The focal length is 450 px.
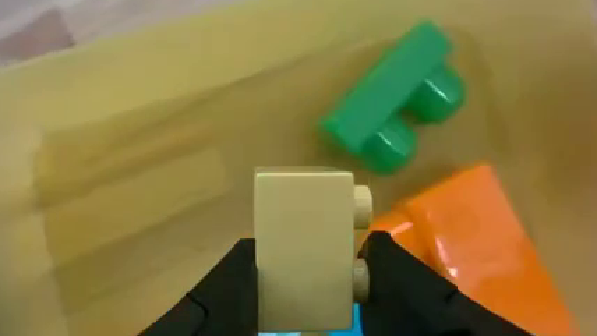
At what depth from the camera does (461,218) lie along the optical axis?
19.3 cm

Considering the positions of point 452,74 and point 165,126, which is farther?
point 165,126

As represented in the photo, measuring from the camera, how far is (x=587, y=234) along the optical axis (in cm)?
22.6

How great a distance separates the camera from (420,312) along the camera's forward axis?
69 mm

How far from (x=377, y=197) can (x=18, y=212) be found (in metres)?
0.18

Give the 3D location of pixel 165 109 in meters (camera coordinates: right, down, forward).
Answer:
(-0.068, -0.030, 0.225)

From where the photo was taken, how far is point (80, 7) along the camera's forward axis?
228 millimetres

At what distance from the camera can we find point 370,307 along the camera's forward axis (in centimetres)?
8.6

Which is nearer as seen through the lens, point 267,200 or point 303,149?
point 267,200

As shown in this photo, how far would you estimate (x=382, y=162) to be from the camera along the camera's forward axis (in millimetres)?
200

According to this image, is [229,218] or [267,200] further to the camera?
[229,218]

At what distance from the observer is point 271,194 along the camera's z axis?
0.09 m

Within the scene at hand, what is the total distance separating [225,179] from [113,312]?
88 mm

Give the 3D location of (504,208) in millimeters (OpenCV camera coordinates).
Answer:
(84, 17, 192)

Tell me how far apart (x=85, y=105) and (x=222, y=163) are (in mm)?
78

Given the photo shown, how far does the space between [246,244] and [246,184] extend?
0.12 meters

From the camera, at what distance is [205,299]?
0.07 m
